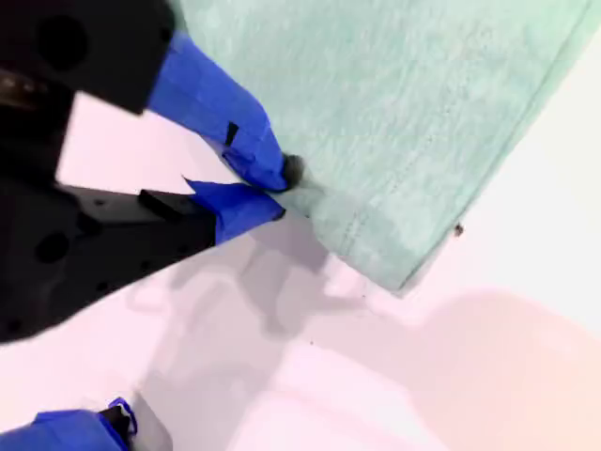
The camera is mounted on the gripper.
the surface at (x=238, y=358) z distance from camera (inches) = 5.6
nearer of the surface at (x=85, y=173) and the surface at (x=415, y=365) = surface at (x=415, y=365)
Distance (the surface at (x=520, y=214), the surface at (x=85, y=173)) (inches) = 7.4
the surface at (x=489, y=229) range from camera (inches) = 4.4
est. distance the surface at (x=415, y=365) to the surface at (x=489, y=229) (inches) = 1.8
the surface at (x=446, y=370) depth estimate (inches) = 4.4
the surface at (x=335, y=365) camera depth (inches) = 4.9
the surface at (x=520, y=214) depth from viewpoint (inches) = 4.3
